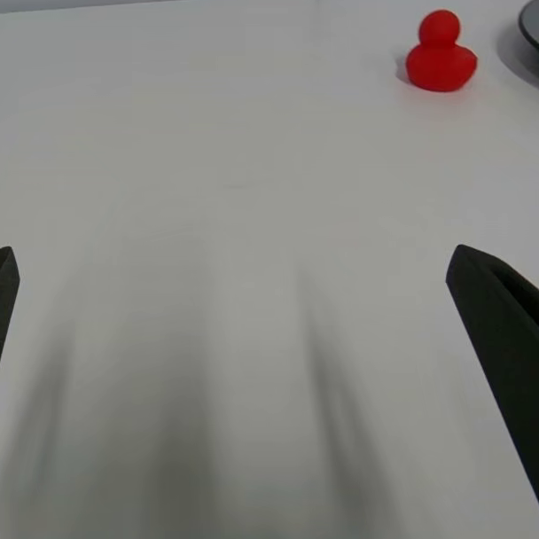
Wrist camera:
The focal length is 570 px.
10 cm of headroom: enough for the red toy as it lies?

yep

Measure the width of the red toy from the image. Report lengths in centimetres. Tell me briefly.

About 4.0 cm, judging by the image.

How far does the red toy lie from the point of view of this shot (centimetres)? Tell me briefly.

Somewhere near 37.5 cm.

